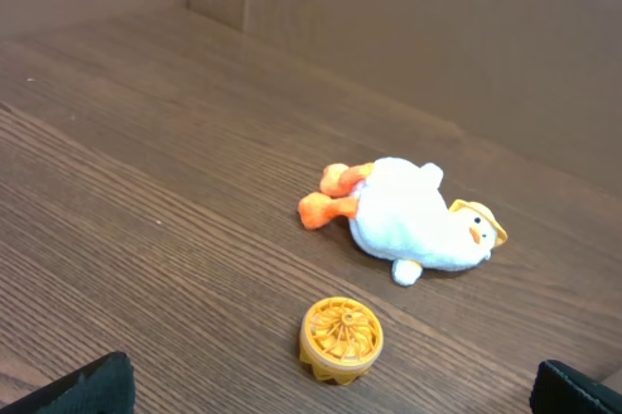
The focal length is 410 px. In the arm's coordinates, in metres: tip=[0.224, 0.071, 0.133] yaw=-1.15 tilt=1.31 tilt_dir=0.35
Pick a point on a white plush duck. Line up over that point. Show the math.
White plush duck: pixel (419, 234)
Where the gripper would land: below the image
Error right in the image ≈ 0.092 m
Error up in the image ≈ 0.181 m
Image right, in the arm's axes = (cos(yaw), sin(yaw)) = (cos(-1.15), sin(-1.15)) = (0.408, -0.913)
Image up, in the arm's axes = (-sin(yaw), cos(yaw)) = (0.913, 0.408)
Move = error right × image right + error up × image up = 0.092 × (0.408, -0.913) + 0.181 × (0.913, 0.408) = (0.203, -0.010) m
Target = tip + move = (0.224, 0.071) + (0.203, -0.010) = (0.427, 0.061) m
Distance to move = √(0.203² + (-0.010)²) = 0.203 m
Lined up before the move (within 0.02 m)? 0.203 ≥ 0.02, so no
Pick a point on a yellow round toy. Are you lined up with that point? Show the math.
Yellow round toy: pixel (341, 328)
Where the gripper would land: below the image
Error right in the image ≈ 0.036 m
Error up in the image ≈ 0.098 m
Image right, in the arm's axes = (cos(yaw), sin(yaw)) = (cos(-1.15), sin(-1.15)) = (0.408, -0.913)
Image up, in the arm's axes = (-sin(yaw), cos(yaw)) = (0.913, 0.408)
Move = error right × image right + error up × image up = 0.036 × (0.408, -0.913) + 0.098 × (0.913, 0.408) = (0.104, 0.007) m
Target = tip + move = (0.224, 0.071) + (0.104, 0.007) = (0.328, 0.078) m
Distance to move = √(0.104² + 0.007²) = 0.104 m
Lined up (within 0.02 m)? 0.104 ≥ 0.02, so no
